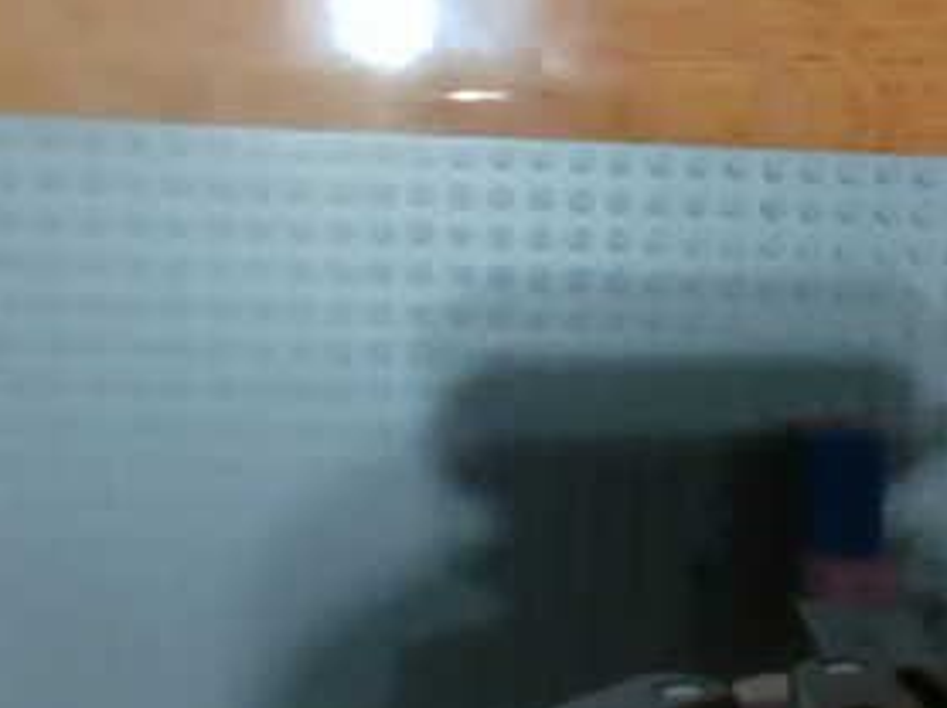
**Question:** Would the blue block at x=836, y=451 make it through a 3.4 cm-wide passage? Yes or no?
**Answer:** Yes.

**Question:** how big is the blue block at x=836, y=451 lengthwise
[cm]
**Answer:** 2.5 cm.

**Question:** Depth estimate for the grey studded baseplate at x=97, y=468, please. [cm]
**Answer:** 30.7 cm.

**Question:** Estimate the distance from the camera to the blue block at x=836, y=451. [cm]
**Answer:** 30.1 cm.

